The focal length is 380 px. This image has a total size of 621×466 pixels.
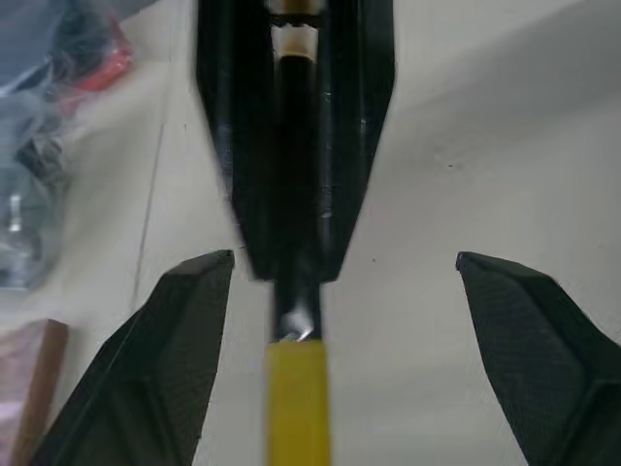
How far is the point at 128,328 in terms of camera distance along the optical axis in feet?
0.22

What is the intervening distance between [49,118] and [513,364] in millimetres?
384

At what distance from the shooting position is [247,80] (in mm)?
81

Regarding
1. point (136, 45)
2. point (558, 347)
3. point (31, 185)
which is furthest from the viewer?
point (136, 45)

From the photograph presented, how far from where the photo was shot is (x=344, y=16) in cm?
8.0

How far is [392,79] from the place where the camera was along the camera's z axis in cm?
8.1

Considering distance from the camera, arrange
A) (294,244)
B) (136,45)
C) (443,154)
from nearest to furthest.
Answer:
(294,244), (443,154), (136,45)

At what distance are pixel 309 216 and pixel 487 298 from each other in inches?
1.76

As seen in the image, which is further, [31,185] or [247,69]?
[31,185]

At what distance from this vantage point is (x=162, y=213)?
0.28m

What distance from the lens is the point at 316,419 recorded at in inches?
2.92

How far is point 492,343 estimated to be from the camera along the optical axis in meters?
0.08

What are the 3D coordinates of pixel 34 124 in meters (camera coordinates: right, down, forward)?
(-0.229, -0.091, 0.315)

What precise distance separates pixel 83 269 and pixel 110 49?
0.889ft

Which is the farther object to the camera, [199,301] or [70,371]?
[70,371]

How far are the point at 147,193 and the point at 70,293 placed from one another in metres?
0.09

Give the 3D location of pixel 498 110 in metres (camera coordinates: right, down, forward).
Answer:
(0.108, -0.071, 0.220)

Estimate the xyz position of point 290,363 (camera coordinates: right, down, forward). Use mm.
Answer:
(-4, 27, 78)

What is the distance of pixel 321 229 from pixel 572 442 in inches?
2.27

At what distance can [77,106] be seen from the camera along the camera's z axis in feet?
1.39

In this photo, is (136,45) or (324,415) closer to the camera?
(324,415)

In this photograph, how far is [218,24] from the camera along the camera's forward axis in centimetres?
7.9

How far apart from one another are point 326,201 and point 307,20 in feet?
0.15
